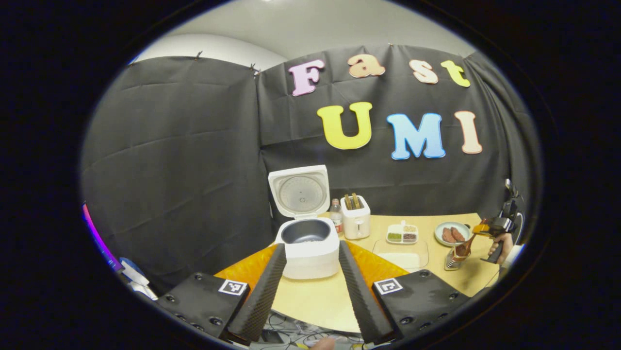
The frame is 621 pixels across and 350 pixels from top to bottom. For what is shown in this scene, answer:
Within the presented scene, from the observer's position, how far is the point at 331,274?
488 millimetres

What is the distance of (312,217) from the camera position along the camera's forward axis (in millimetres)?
740

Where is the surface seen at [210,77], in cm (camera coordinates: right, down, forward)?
(-75.8, -85.2, 72.8)

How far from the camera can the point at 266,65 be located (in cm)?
121.4

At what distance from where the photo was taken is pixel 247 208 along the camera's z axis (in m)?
1.06

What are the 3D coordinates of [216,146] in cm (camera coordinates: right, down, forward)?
(-63.1, -23.1, 86.8)

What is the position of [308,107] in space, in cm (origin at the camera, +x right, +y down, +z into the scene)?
(-1.9, -57.7, 102.0)

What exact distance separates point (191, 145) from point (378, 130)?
1149mm

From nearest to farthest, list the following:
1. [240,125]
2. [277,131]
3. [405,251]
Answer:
[405,251] → [240,125] → [277,131]

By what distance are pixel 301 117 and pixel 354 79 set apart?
1.664ft

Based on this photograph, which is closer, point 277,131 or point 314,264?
point 314,264

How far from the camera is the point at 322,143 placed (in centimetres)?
104.6

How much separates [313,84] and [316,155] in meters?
0.62

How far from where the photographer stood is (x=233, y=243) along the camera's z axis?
901 millimetres

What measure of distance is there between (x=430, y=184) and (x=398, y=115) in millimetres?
536

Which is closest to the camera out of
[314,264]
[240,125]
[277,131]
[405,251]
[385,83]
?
[314,264]

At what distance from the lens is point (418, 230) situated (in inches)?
25.05

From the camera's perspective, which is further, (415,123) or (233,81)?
(233,81)

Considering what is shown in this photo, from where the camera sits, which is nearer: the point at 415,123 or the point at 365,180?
the point at 415,123

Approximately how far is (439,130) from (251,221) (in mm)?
1490

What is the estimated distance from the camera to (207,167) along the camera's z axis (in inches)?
32.02

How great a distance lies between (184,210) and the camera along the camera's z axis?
644 millimetres

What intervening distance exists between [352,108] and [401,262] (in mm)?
997
